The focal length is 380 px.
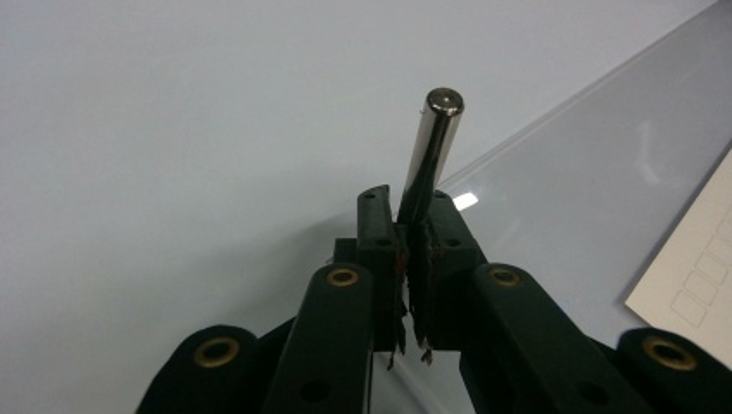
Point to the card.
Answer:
[689,266]

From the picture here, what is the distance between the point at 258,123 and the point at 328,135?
28 millimetres

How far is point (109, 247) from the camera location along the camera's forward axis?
0.368ft

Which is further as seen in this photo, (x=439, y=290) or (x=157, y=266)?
(x=157, y=266)

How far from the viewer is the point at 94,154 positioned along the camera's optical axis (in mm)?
130

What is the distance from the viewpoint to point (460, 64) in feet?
0.573

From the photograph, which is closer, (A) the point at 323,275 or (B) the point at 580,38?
(A) the point at 323,275

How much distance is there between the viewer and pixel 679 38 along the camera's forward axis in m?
0.207

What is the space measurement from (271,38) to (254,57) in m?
0.016

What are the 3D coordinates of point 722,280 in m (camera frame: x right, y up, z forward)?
(0.121, -0.025, 0.126)

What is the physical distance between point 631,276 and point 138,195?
0.542 feet

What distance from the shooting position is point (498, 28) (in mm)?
195

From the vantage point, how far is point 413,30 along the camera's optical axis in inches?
7.36

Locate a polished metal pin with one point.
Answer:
[437,144]

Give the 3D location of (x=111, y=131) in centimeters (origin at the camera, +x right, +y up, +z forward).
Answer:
(-9.3, 2.7, 13.6)

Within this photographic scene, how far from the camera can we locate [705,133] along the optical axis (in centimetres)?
16.5

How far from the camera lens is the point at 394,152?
0.142 meters

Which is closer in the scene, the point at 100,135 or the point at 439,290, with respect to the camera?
the point at 439,290

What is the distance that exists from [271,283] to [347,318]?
5.4 centimetres
